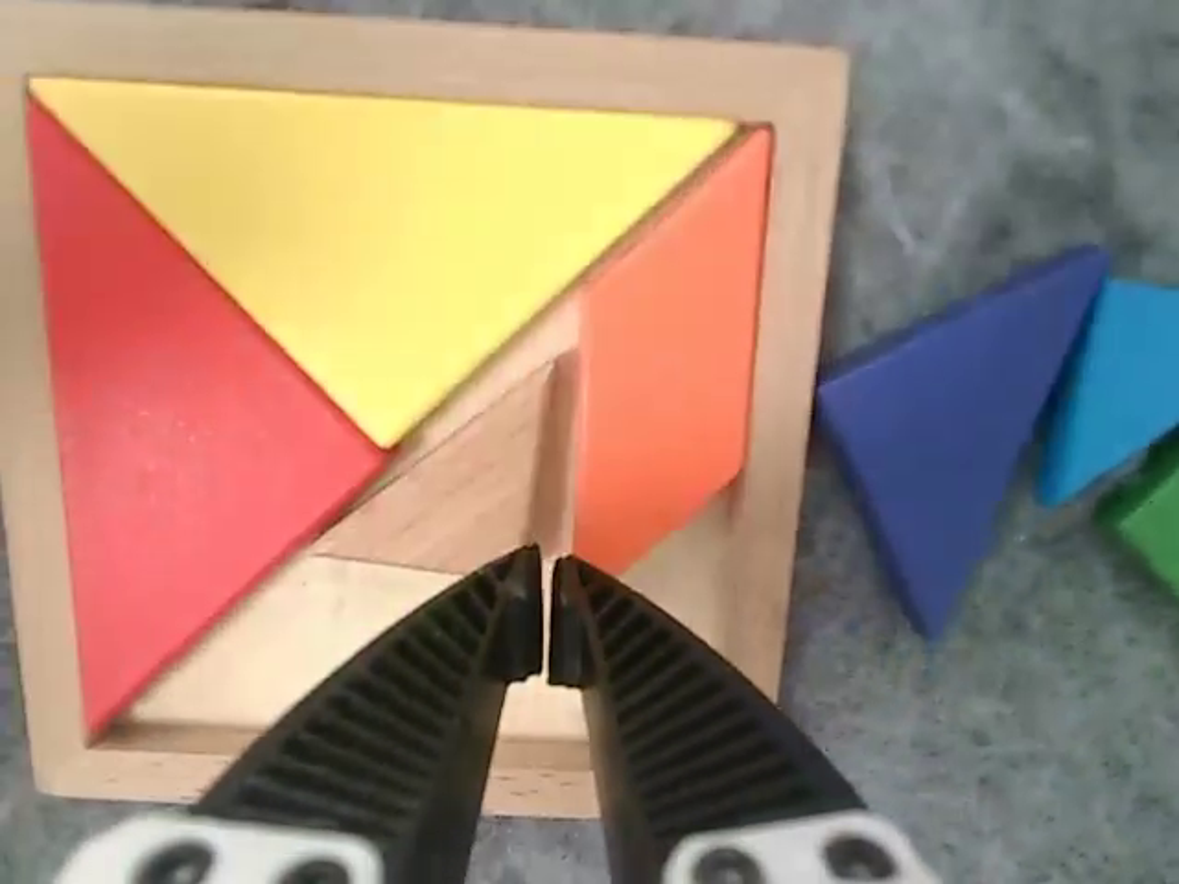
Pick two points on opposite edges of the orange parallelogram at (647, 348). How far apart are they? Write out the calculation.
Actual span ≈ 2.6 cm
Edge pixels: (580, 344), (751, 356)
Span in the image = √((751 - 580)² + (356 - 344)²) = 171 px
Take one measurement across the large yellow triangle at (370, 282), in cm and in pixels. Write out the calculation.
Actual span ≈ 4.8 cm
Edge pixels: (362, 430), (382, 98)
Span in the image = √((382 - 362)² + (430 - 98)²) = 333 px
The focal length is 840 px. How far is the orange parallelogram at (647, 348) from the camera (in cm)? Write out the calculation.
Distance from the camera = focal length · actual span / span in the image = 840 · 2.6 / 171 = 12.8 cm
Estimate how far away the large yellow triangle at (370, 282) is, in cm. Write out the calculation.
Distance from the camera = focal length · actual span / span in the image = 840 · 4.8 / 333 = 12.1 cm
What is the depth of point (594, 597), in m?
0.113
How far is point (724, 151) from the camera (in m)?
0.119
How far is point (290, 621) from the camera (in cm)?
14.0
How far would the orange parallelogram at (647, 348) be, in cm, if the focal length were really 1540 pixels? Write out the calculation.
Distance from the camera = focal length · actual span / span in the image = 1540 · 2.6 / 171 = 23.4 cm
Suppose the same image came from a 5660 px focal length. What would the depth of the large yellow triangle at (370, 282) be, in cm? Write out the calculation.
Distance from the camera = focal length · actual span / span in the image = 5660 · 4.8 / 333 = 81.6 cm
